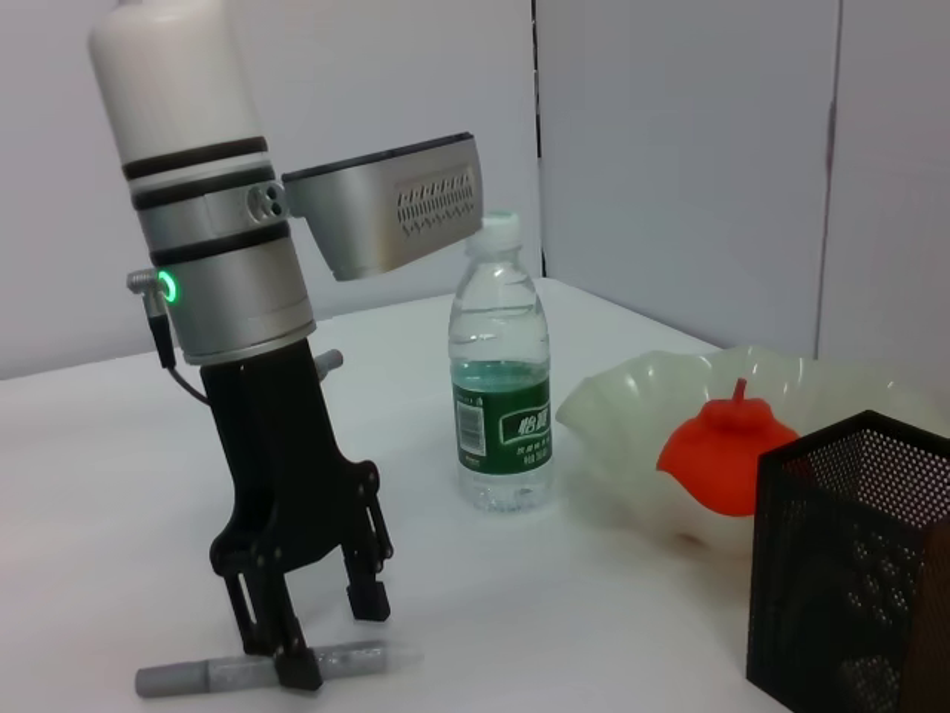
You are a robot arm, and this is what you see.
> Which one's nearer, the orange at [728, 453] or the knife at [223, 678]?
The closer one is the knife.
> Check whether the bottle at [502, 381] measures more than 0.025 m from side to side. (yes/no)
Yes.
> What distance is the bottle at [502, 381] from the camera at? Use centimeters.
Approximately 51.5 cm.
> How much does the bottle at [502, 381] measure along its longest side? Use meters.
I'd put the bottle at [502, 381] at 0.178 m.
